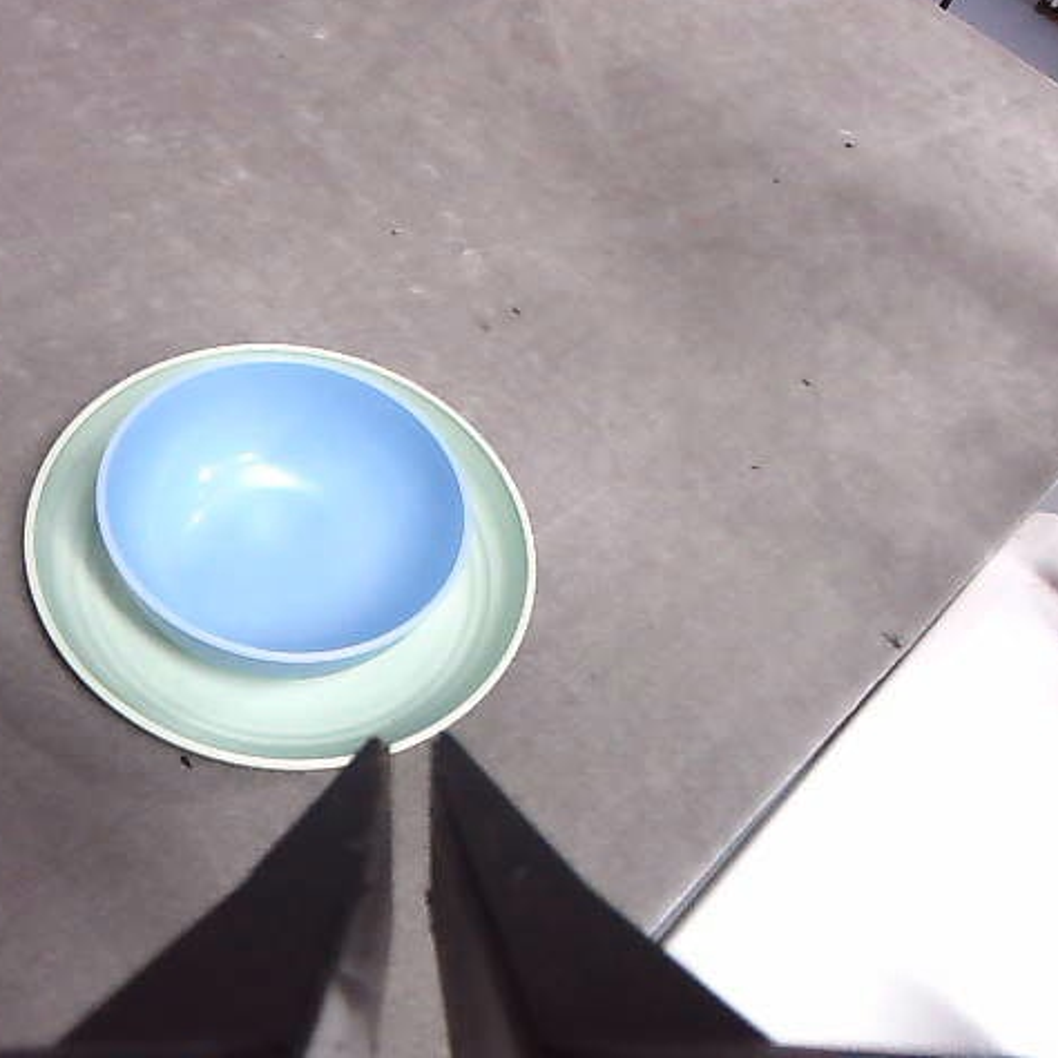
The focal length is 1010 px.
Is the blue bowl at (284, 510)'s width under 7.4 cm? no
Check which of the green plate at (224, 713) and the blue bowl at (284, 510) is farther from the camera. blue bowl
